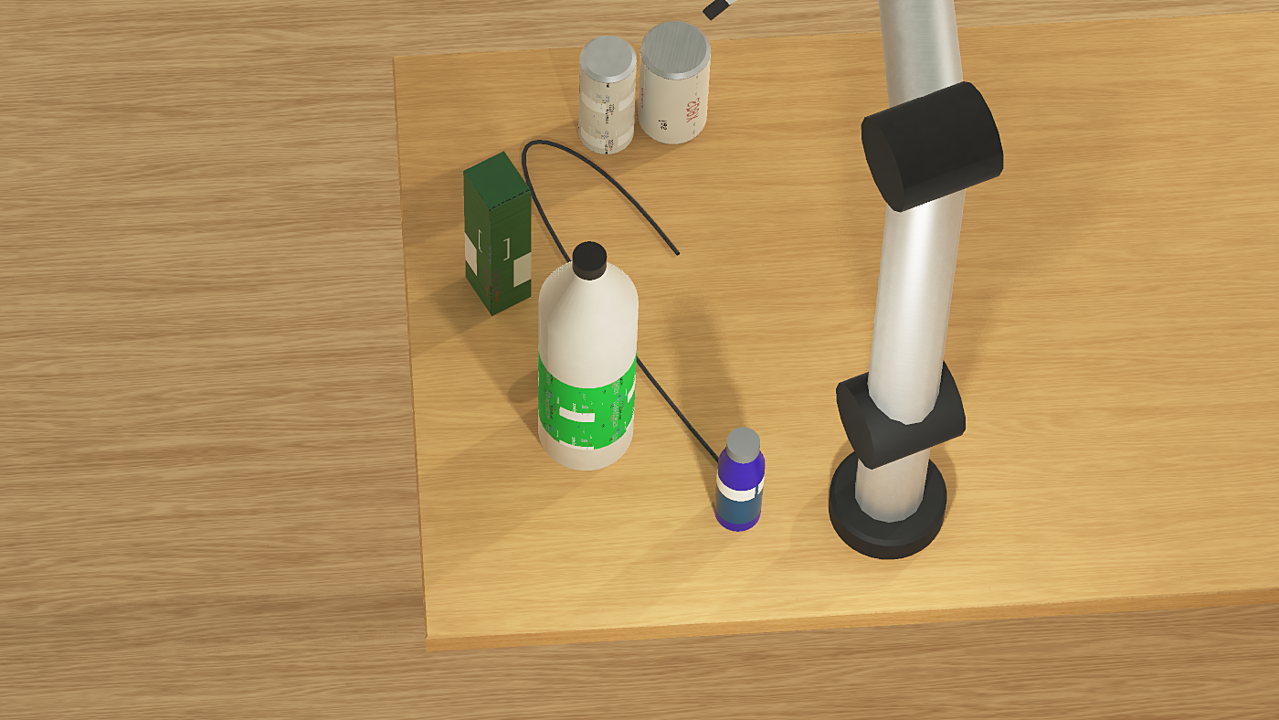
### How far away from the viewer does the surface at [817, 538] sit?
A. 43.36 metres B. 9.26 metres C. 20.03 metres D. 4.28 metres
D

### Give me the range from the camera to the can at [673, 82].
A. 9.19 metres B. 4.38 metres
B

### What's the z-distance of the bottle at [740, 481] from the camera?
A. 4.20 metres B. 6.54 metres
A

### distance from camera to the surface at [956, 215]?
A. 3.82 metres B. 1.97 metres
A

